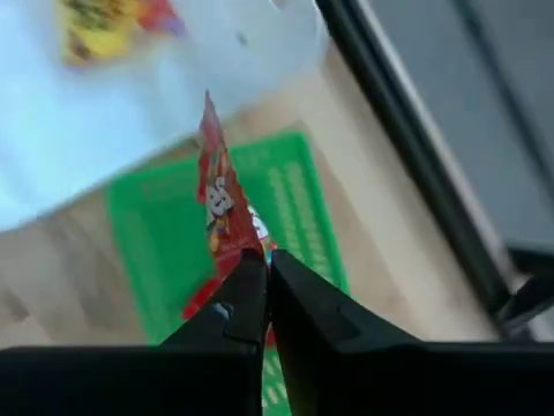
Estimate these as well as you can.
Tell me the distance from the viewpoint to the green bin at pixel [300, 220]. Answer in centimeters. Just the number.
23
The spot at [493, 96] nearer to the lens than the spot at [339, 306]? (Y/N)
N
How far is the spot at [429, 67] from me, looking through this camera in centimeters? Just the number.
114
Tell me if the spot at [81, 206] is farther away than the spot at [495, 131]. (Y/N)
N
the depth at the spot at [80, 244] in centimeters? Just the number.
22
